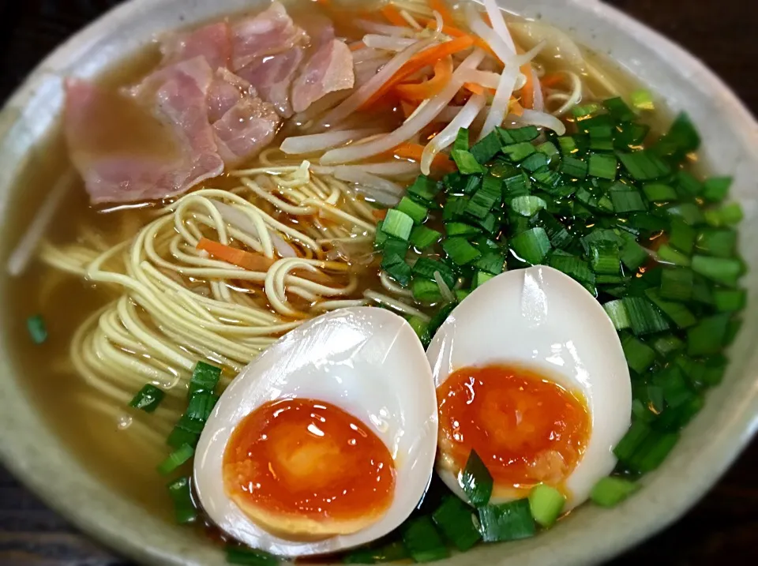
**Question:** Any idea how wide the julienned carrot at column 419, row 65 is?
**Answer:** Approx. 0.4 cm.

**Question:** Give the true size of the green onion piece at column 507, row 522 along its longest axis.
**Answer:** Approx. 1.0 cm.

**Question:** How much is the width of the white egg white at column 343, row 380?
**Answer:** Approx. 4.5 cm.

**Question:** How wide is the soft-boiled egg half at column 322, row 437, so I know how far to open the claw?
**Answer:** Approx. 4.4 cm.

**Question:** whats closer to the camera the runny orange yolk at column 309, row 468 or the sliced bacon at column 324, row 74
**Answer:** The runny orange yolk.

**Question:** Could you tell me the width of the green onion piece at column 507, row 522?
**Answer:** Approx. 0.7 cm.

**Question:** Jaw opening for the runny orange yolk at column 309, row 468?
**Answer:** Approx. 2.7 cm.

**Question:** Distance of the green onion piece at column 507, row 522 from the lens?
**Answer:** Approx. 14.6 cm.

